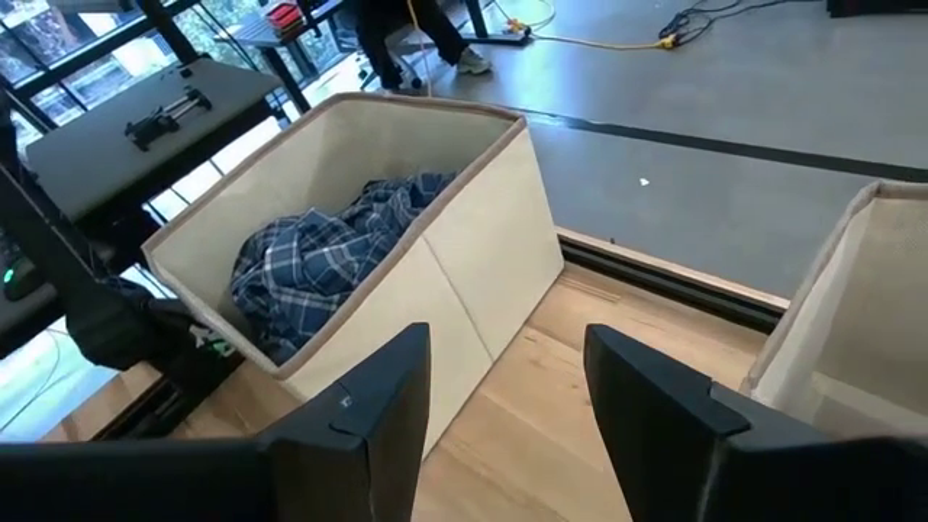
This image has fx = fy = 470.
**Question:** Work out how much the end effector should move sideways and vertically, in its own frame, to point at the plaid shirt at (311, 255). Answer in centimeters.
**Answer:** left 17.0 / down 10.0

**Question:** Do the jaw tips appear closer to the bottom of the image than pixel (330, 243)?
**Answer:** yes

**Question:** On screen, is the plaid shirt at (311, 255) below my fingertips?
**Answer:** no

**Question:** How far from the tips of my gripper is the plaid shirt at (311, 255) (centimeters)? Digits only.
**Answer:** 39.0

